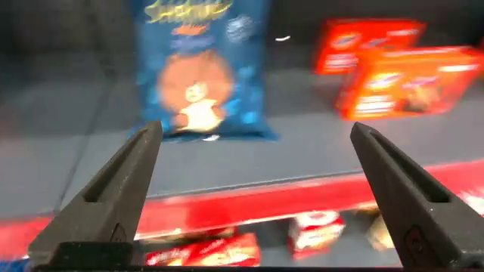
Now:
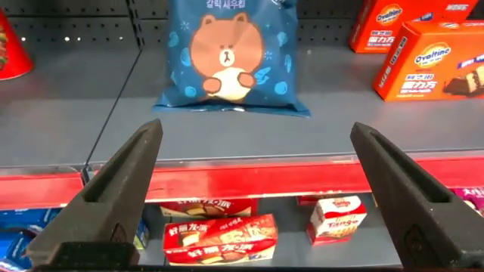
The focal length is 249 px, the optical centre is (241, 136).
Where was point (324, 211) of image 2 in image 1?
[301, 225]
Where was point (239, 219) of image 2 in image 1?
[220, 241]
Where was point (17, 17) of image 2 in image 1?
out of view
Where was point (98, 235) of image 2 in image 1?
on the gripper
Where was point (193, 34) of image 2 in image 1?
[159, 72]
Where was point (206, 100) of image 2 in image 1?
[178, 133]
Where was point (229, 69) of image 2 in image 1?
[198, 103]
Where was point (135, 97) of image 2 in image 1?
[106, 133]
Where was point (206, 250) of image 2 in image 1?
out of view
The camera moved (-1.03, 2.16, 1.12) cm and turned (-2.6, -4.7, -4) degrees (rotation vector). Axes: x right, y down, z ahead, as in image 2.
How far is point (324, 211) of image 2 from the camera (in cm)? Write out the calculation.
Match in image 1: (301, 225)
Lens distortion: small
With the camera's turn undone = (301, 225) rotated by (2.6, 4.7, 4) degrees = (316, 219)
Parallax in x = 316 - 324 = -8 px, too small to triangulate
Depth ≈ 51.1 cm
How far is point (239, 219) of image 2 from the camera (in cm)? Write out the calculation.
Match in image 1: (220, 241)
Lens distortion: small
With the camera's turn undone = (220, 241) rotated by (2.6, 4.7, 4) degrees = (234, 227)
Parallax in y = 227 - 219 = 8 px, too small to triangulate
Depth ≈ 51.7 cm
